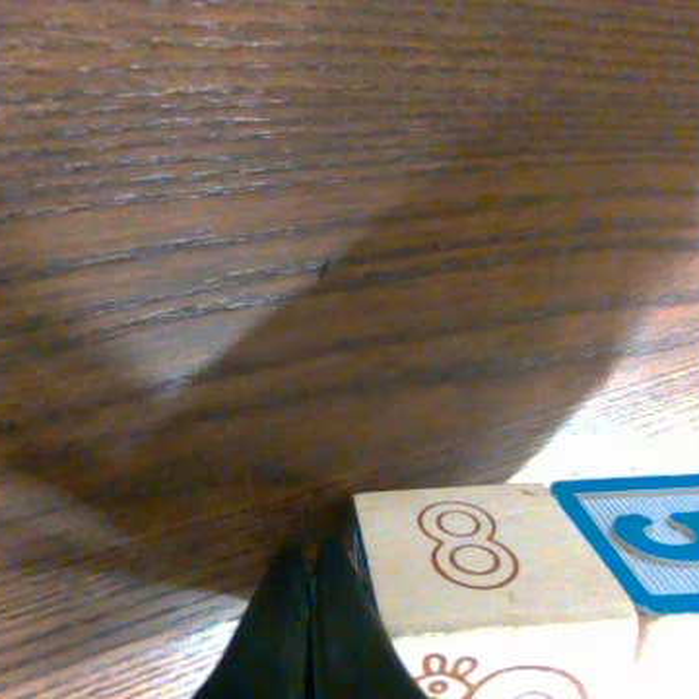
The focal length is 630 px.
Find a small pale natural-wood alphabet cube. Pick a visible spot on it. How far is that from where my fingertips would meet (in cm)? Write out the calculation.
Where the fingertips would meet: at (311, 574), depth ≈ 9.5 cm
Small pale natural-wood alphabet cube: at (503, 604), depth ≈ 7.6 cm
Ahead = object depth - fingertip depth = 7.6 - 9.5 = -1.9 cm
Right of the fingertips ≈ 2.3 cm
Down from the fingertips ≈ -0.3 cm
Straight-line distance = sqrt(ahead^2 + right^2 + down^2) = sqrt((-1.9)^2 + 2.3^2 + (-0.3)^2) = 3.0 cm
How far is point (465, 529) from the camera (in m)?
0.090
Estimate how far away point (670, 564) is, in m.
0.084
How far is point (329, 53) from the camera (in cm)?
7.8
